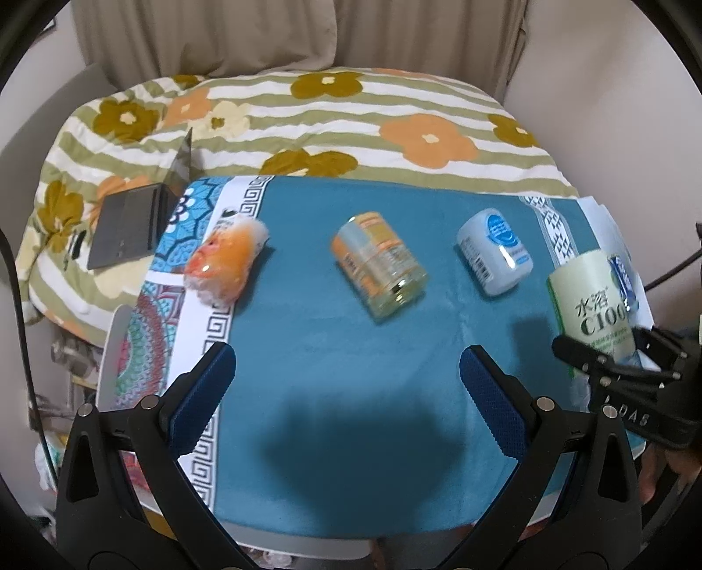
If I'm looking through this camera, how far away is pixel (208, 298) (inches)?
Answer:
About 8.9 inches
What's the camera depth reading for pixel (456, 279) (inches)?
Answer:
About 10.8 inches
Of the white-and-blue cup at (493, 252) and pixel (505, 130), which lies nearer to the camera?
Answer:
The white-and-blue cup at (493, 252)
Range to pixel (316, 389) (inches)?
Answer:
About 8.6 inches
